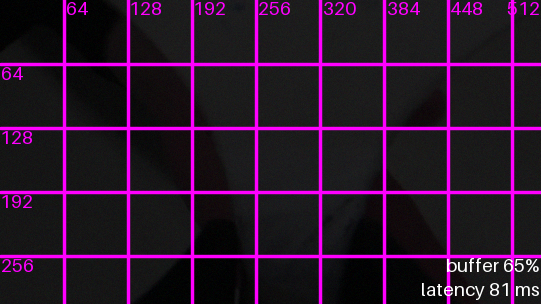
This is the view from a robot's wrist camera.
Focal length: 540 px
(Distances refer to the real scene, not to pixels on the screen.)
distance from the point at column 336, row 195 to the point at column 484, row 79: 34.8 cm
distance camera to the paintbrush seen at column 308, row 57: 9.5 cm
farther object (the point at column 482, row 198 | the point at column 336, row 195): The point at column 482, row 198
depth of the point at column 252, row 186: 9.6 cm
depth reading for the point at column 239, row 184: 9.6 cm
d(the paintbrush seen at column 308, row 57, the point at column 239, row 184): 2.5 cm
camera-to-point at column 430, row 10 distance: 9.2 cm
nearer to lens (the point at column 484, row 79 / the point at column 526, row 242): The point at column 526, row 242
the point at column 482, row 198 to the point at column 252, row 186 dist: 30.2 cm
